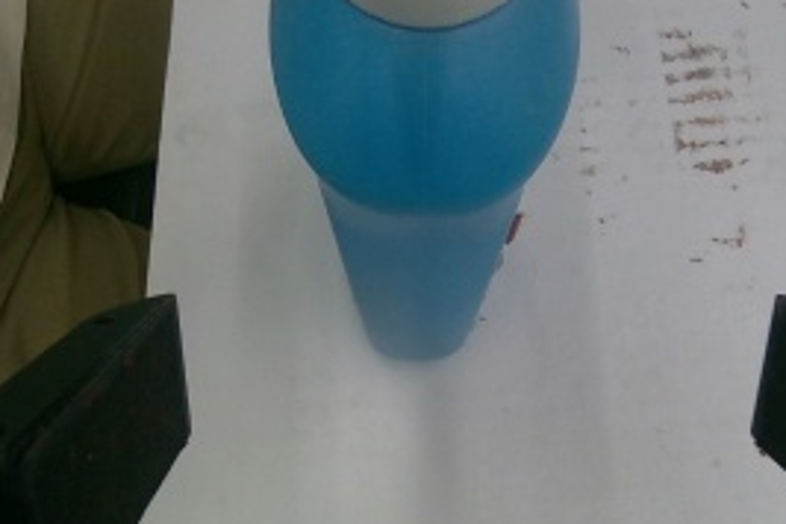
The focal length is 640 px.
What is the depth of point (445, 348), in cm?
23.1
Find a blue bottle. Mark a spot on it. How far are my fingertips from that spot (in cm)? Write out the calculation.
Where the fingertips would meet: at (459, 321), depth ≈ 11.2 cm
Blue bottle: at (425, 19), depth ≈ 8.7 cm
Ahead = object depth - fingertip depth = 8.7 - 11.2 = -2.5 cm
Right of the fingertips ≈ -0.7 cm
Down from the fingertips ≈ -4.3 cm
Straight-line distance = √(ahead² + right² + down²) = √((-2.5)² + (-0.7)² + (-4.3)²) = 5.0 cm
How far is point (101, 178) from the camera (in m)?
0.463
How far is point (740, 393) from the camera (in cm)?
24.9
